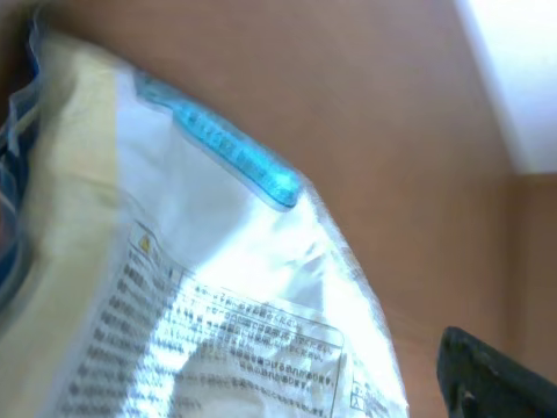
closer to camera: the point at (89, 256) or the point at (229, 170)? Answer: point at (89, 256)
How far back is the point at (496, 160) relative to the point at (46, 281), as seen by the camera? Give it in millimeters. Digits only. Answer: 488
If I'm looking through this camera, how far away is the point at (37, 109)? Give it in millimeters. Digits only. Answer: 108
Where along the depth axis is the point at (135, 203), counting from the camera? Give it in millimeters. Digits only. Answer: 115
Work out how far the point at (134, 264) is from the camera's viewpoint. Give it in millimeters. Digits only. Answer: 111
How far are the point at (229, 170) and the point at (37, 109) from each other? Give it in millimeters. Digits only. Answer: 62
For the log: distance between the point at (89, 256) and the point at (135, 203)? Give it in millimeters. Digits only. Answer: 21
